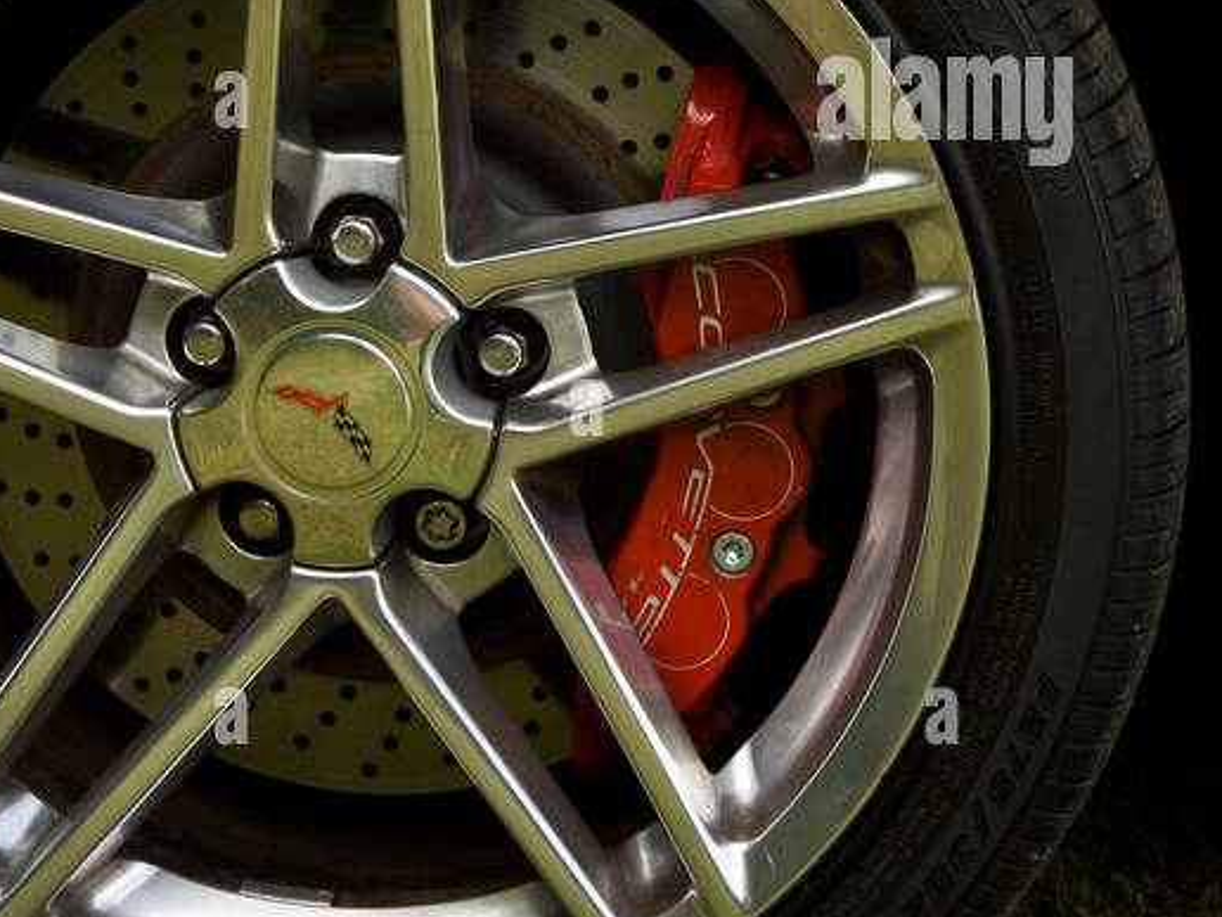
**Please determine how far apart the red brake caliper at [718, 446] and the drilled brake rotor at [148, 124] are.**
26.9 centimeters

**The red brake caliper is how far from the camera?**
112.8 centimeters

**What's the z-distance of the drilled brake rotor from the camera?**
116.2 centimeters

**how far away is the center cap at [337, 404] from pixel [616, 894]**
21.3 centimeters

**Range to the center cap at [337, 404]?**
105.1 centimeters

